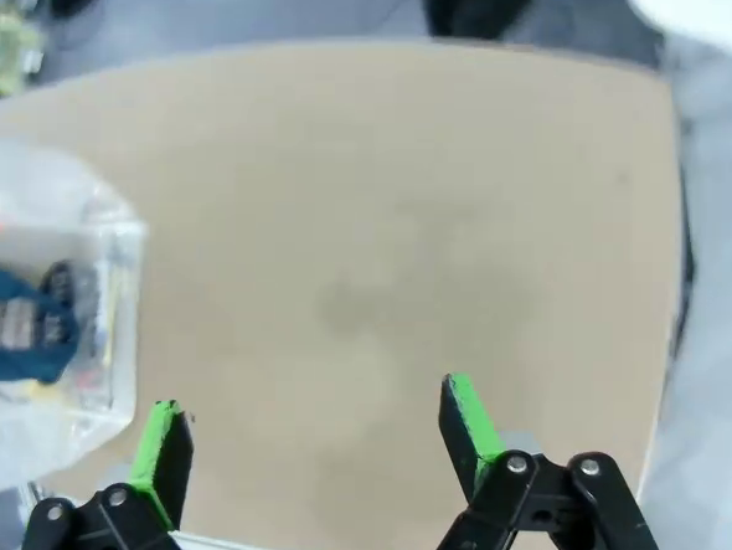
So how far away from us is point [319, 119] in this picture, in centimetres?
About 48.9 cm.

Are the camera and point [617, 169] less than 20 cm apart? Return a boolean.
False

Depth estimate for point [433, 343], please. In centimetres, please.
I'd say 46.1 cm.

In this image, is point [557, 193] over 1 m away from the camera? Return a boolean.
False

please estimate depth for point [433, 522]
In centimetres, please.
45.7 cm.

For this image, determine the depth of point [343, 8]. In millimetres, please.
Roughly 1309 mm from the viewpoint.

